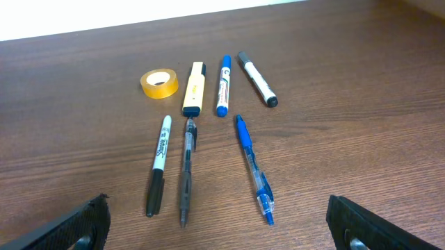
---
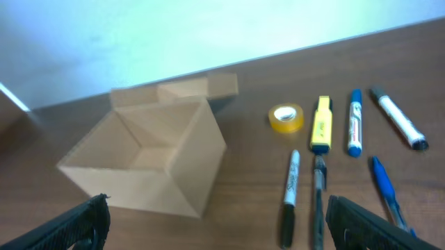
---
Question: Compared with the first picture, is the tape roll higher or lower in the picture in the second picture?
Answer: Lower

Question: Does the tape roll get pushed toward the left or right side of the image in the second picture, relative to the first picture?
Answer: Right

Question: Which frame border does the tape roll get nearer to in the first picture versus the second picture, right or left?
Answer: Left

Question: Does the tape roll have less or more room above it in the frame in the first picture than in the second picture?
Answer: Less

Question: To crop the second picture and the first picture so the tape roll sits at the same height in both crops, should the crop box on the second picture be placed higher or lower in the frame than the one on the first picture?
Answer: Lower

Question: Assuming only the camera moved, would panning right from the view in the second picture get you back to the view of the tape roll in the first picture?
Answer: Yes

